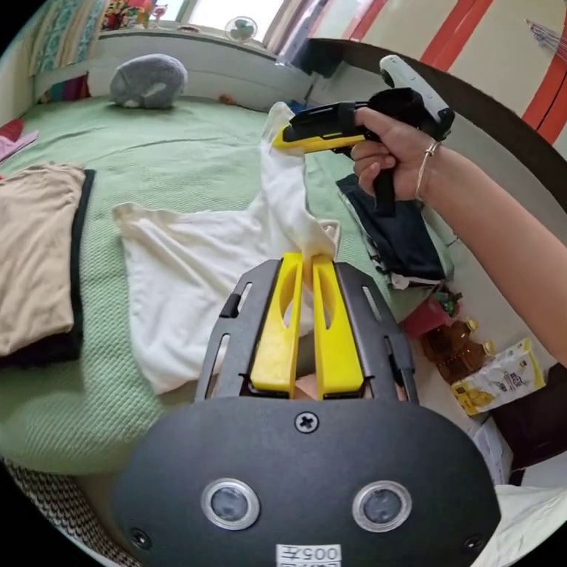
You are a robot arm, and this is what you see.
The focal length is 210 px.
Point (231, 139) appears at a camera distance of 77.9 centimeters.
Point (133, 233) appears at a camera distance of 35.0 centimeters.
Point (470, 287) appears at a camera distance of 93.6 centimeters.
The white short sleeve @ (190, 261) appears at a camera distance of 36.7 centimeters.
Point (340, 208) appears at a camera distance of 65.4 centimeters.
Point (249, 122) appears at a camera distance of 102.7 centimeters.
